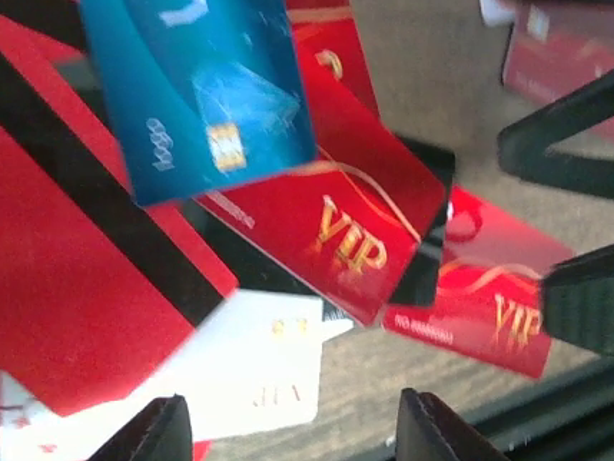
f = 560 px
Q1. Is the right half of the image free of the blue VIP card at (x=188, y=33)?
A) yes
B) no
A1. A

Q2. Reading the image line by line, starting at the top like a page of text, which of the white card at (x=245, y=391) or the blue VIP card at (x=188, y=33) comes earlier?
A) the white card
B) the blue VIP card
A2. B

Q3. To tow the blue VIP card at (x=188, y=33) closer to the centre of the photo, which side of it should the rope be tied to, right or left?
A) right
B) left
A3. A

